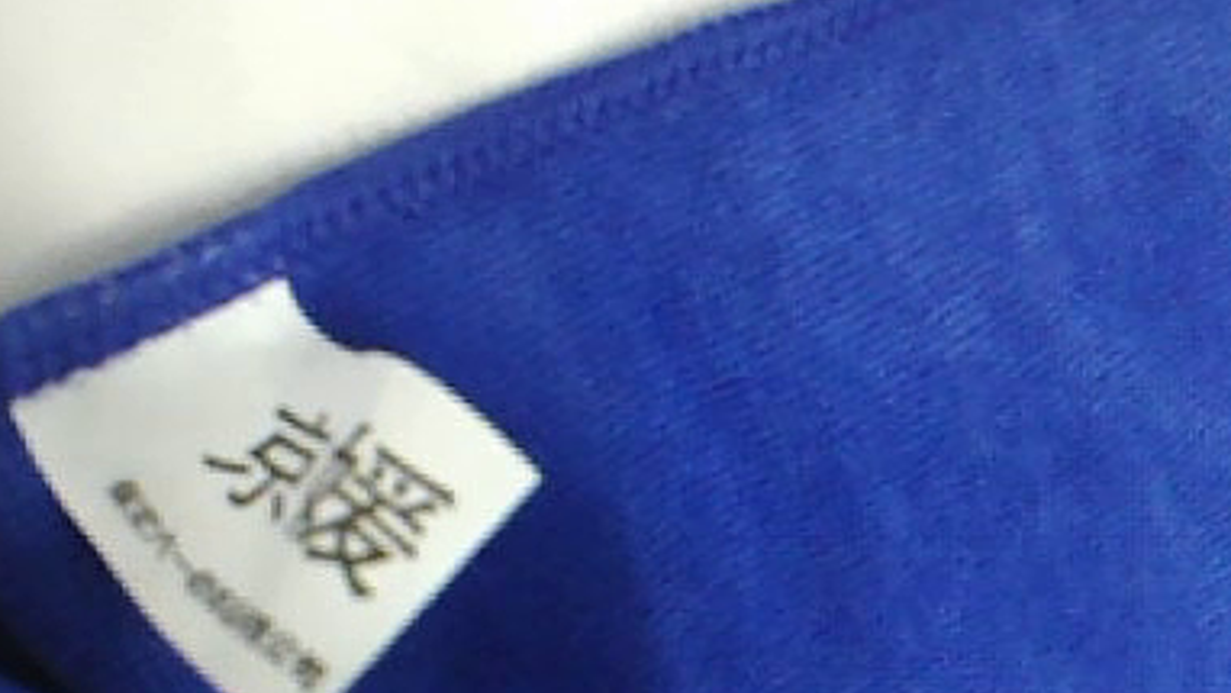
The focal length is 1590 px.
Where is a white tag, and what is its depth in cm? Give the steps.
Position in the image: (278, 510)
Opposite edges: (139, 349), (414, 616)
Span in pixels = √((414 - 139)² + (616 - 349)²) = 383 px
Actual span ≈ 2.9 cm
Distance from the camera = focal length × actual span / span in pixels = 1590 × 2.9 / 383 = 12.0 cm
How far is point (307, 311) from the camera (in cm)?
12.3
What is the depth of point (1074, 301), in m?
0.154
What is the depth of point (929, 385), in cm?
14.6
